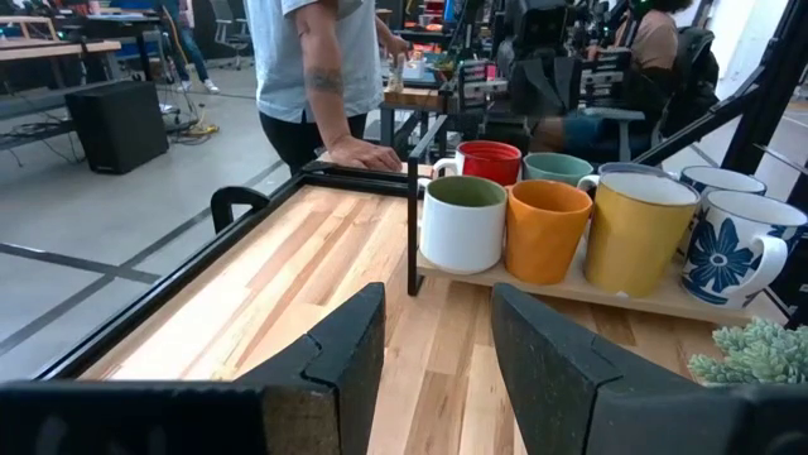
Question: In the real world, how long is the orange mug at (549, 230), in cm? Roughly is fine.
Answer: Estimated 12 cm.

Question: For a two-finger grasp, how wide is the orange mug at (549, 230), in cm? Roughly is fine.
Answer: I'd say 8 cm.

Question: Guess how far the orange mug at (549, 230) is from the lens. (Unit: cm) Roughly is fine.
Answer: Approximately 42 cm.

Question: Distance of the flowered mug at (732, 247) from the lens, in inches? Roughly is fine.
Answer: The depth is 16 in.

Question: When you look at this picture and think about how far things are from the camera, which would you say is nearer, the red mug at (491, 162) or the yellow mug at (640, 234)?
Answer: The yellow mug sits closer.

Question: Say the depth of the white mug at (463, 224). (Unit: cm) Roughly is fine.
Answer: It's 44 cm away.

